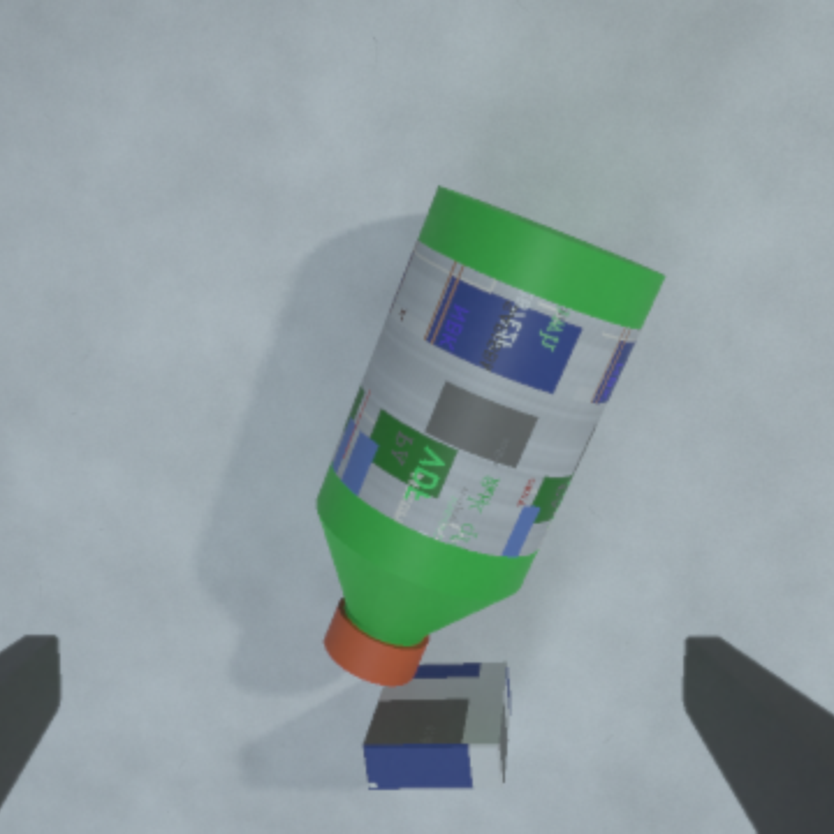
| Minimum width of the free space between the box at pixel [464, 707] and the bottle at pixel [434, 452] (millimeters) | 12 millimetres |
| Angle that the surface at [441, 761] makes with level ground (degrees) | 0 degrees |
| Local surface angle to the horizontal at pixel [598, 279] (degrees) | 28 degrees |
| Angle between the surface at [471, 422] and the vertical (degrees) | 89 degrees |
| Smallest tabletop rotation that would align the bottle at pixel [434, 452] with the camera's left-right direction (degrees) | 68 degrees |
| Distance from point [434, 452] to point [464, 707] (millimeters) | 96 millimetres |
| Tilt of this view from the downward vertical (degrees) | 14 degrees |
